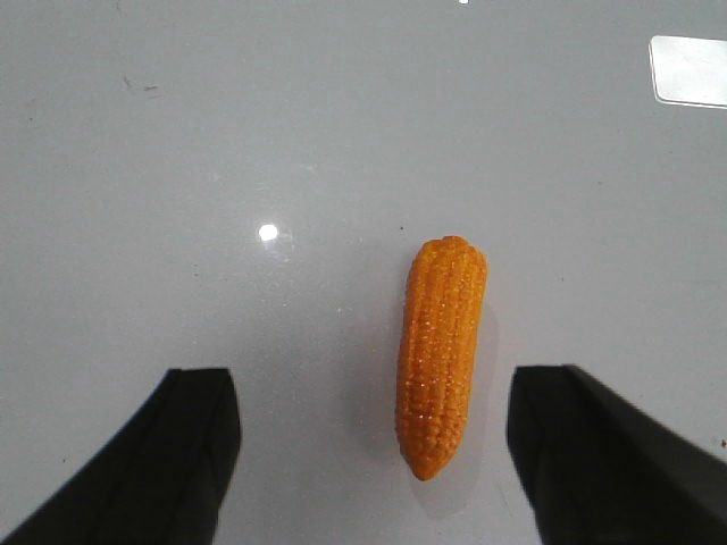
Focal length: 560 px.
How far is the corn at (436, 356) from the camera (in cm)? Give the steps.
Physical span ≈ 13.6 cm
Opposite edges: (419, 478), (453, 236)
Span in pixels = √((453 − 419)² + (478 − 236)²) = 244 px
Distance = focal length × physical span ÷ span in pixels = 560 × 13.6 ÷ 244 = 31.2 cm
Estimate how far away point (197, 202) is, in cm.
39.5
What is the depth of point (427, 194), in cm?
39.5
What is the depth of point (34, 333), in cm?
34.9
